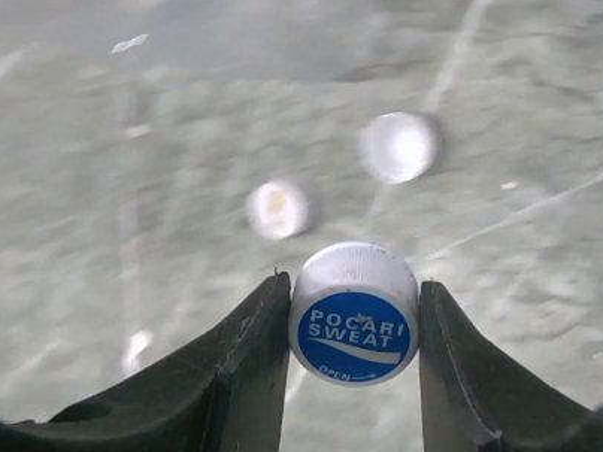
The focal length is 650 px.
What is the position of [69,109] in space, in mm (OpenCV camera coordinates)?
(-130, -67, 385)

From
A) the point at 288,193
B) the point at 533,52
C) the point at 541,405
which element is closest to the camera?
the point at 541,405

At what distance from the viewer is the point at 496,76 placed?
0.272 metres

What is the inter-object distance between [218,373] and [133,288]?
12.40 inches

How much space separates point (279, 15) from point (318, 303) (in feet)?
0.703

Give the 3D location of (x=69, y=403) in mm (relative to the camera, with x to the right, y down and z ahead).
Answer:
(-148, 114, 441)

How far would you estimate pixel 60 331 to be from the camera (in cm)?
42.9

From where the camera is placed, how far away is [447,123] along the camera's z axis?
0.940ft

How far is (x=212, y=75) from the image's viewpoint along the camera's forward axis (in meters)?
0.336

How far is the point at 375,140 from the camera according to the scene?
295 mm

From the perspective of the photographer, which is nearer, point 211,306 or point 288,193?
point 288,193

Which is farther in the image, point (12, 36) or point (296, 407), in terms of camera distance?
point (12, 36)

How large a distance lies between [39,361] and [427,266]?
10.86 inches

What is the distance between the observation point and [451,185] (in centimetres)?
29.2

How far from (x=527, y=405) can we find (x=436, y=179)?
226 mm

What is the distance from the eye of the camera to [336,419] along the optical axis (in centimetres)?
34.9

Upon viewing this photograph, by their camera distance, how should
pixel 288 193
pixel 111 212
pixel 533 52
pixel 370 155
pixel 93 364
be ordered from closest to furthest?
pixel 533 52 < pixel 370 155 < pixel 288 193 < pixel 111 212 < pixel 93 364

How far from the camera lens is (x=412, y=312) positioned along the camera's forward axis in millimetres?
131

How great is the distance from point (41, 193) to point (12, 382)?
140mm

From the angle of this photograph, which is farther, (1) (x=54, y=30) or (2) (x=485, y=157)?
(1) (x=54, y=30)

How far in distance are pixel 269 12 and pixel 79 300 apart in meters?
0.215

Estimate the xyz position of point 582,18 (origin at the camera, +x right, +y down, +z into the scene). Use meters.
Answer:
(0.115, -0.085, 0.251)

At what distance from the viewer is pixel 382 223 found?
0.311m
